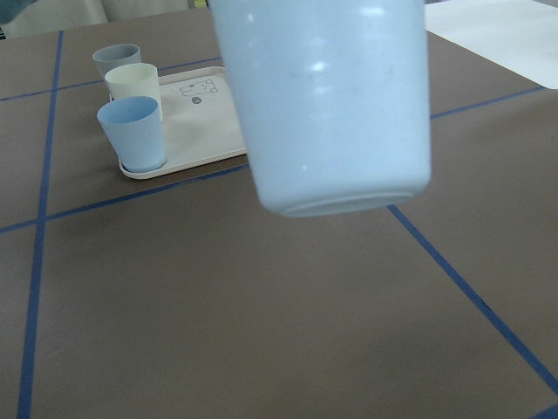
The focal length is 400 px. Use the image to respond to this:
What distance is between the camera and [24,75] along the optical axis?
83.8 centimetres

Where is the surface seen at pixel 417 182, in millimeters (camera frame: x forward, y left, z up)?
(153, -52, 10)

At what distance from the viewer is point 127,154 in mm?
524

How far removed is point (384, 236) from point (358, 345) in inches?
5.42

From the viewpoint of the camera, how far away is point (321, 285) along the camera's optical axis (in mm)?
398

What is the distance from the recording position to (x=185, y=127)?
64.1 cm

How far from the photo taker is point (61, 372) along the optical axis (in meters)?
0.344

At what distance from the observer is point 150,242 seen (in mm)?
456

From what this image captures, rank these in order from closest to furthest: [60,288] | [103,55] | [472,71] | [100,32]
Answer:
[60,288] < [103,55] < [472,71] < [100,32]

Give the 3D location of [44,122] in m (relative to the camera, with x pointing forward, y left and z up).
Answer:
(0.680, 0.398, 0.145)

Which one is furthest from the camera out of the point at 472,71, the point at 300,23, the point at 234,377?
the point at 472,71

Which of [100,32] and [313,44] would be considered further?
[100,32]

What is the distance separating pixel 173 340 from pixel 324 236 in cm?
18.9

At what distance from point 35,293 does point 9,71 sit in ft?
2.233

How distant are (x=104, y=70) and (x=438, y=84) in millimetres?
565

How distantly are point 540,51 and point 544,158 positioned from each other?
2.248 ft

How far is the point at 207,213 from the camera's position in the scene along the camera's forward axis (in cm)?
48.6

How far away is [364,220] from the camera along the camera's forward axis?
46.2 cm

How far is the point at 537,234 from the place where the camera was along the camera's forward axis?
1.416ft

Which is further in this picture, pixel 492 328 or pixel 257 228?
pixel 257 228

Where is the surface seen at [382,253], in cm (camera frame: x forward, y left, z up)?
(42.4, -10.7, -4.8)

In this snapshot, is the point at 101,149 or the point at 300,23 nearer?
the point at 300,23

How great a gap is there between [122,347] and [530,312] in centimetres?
36.7
